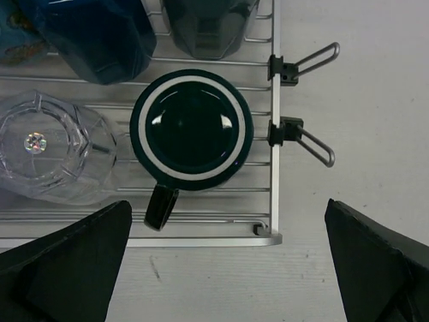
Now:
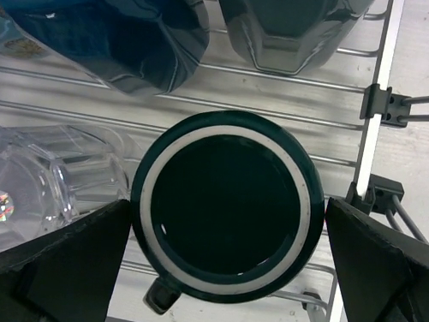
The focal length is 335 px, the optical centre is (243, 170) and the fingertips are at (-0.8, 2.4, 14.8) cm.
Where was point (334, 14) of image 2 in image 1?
[237, 7]
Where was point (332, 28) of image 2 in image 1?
[238, 20]
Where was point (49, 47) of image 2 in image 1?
[63, 38]
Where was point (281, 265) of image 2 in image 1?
[232, 155]
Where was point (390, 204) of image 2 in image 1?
[296, 131]
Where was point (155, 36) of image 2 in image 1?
[128, 29]
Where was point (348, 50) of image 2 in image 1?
[253, 41]
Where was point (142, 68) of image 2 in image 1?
[118, 54]
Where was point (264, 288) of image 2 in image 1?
[223, 172]
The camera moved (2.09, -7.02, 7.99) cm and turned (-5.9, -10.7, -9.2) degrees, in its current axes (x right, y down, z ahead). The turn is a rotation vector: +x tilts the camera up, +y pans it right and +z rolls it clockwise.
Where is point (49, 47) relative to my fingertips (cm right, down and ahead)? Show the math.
Match in image 1: (63, 38)
Lens distortion: small
Corrected for the turn = (63, 38) rotated by (5.9, 10.7, 9.2) degrees = (155, -14)
Shift in x = 155 - 49 = 106 px
Pixels from centre = 155 - 243 = -88 px
Depth = (focal length * move right - pixels from centre * move ahead) / shift = (335 * 2.09 - (-88) * 7.99) / 106 = (700.15 - (-703.12)) / 106 = 1403.27 / 106 = 13.2 cm
Right of the camera: about -7.8 cm
Down from the camera: about -4.9 cm
Offset = (right, down, depth) - fingertips = (-7.8, -4.9, 13.2) - (-0.8, 2.4, 14.8) = (-7.0, -7.3, -1.6) cm
Is that point where the fingertips would close? no
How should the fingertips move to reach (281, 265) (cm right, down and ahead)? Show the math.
Match in image 1: (232, 155)
Lens distortion: small
Corrected for the turn = (232, 155) rotated by (5.9, 10.7, 9.2) degrees = (300, 123)
Shift in y = 123 - 265 = -142 px
Pixels from centre = 123 - 170 = -47 px
Depth = (focal length * move down - pixels from centre * move ahead) / shift = (335 * (-7.02) - (-47) * 7.99) / (-142) = (-2351.7 - (-375.53)) / (-142) = -1976.17 / (-142) = 13.9 cm
Right of the camera = (x - centre x) * depth / focal length = (281 - 243) * 13.9 / 335 = 1.6 cm
Down from the camera = (y - centre y) * depth / focal length = (265 - 170) * 13.9 / 335 = 3.9 cm
Offset = (right, down, depth) - fingertips = (1.6, 3.9, 13.9) - (-0.8, 2.4, 14.8) = (2.4, 1.5, -0.9) cm
Is that point where the fingertips would close? maybe
